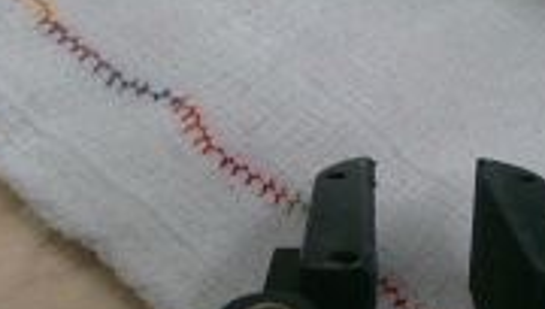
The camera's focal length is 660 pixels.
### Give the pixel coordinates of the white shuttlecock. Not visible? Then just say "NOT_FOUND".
NOT_FOUND

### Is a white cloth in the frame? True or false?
True

